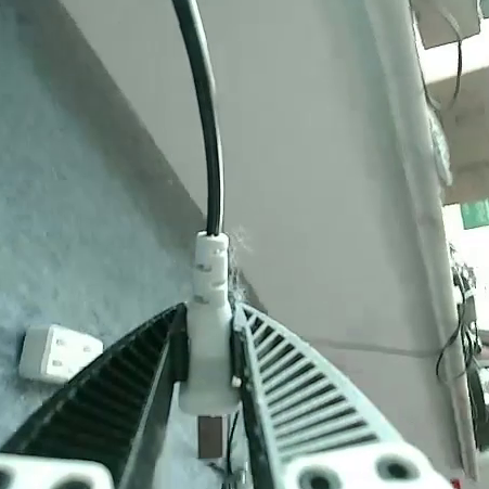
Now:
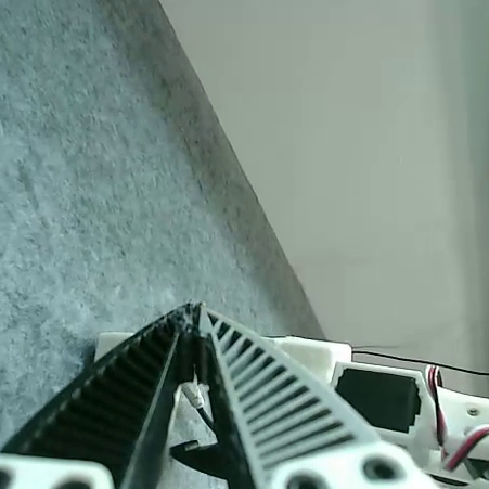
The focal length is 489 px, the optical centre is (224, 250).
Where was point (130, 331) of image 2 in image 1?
[62, 324]
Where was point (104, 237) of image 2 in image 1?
[36, 249]
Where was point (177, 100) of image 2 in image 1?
[109, 124]
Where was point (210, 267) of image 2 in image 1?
[147, 271]
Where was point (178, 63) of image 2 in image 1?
[110, 91]
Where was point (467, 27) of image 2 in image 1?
[360, 49]
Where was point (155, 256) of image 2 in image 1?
[87, 263]
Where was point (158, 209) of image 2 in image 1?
[90, 222]
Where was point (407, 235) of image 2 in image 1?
[337, 234]
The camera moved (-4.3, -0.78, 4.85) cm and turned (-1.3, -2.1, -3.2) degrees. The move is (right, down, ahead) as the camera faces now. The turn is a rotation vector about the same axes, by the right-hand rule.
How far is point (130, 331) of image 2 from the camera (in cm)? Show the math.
Match in image 1: (62, 324)
Lens distortion: small
Without the rotation = (62, 324) rotated by (1.3, 2.1, 3.2) degrees = (79, 303)
Shift in x = 79 − 130 = -51 px
Pixels from centre = 79 − 224 = -145 px
Depth = (focal length × move right − pixels from centre × move ahead) / shift = (489 × (-4.3) − (-145) × 4.85) / (-51) = (-2102.7 − (-703.25)) / (-51) = -1399.45 / (-51) = 27.4 cm
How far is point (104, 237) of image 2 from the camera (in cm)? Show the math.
Match in image 1: (36, 249)
Lens distortion: small
Without the rotation = (36, 249) rotated by (1.3, 2.1, 3.2) degrees = (57, 228)
Shift in x = 57 − 104 = -47 px
Pixels from centre = 57 − 224 = -167 px
Depth = (focal length × move right − pixels from centre × move ahead) / shift = (489 × (-4.3) − (-167) × 4.85) / (-47) = (-2102.7 − (-809.95)) / (-47) = -1292.75 / (-47) = 27.5 cm
